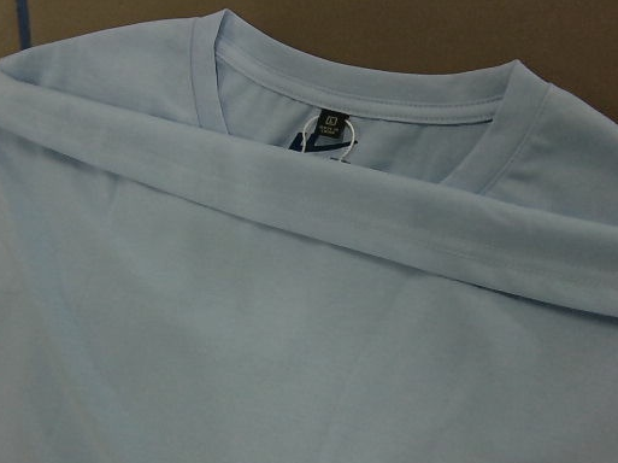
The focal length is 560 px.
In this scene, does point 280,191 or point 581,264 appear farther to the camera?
point 280,191

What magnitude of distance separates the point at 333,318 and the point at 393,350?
0.114 ft

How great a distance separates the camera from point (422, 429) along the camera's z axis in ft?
0.915

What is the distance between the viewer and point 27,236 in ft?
1.189

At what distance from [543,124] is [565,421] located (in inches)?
5.38

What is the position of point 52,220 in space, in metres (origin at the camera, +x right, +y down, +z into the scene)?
(-0.166, -0.007, 0.356)

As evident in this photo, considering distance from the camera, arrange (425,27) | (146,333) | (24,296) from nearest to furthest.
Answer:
(425,27) < (146,333) < (24,296)

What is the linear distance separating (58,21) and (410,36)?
0.231m

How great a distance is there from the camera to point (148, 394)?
332 millimetres

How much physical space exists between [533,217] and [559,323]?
1.98 inches

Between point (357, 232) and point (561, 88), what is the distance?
117mm

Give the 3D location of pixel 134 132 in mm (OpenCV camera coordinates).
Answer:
(-106, -60, 334)

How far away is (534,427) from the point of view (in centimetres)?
26.2

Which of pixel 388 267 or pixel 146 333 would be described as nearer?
pixel 388 267

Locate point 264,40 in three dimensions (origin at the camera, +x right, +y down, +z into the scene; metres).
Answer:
(-0.025, -0.106, 0.309)

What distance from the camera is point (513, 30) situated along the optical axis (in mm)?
267

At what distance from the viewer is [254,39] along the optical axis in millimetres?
311

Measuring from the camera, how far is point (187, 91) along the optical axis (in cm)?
32.5

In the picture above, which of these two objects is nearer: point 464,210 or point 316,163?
point 464,210

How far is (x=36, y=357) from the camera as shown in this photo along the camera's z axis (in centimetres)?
35.8

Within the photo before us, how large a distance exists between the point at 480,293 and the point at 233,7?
207 mm

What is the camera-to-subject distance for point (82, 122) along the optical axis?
34.6 cm

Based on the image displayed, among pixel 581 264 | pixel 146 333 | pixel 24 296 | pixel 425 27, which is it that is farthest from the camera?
pixel 24 296
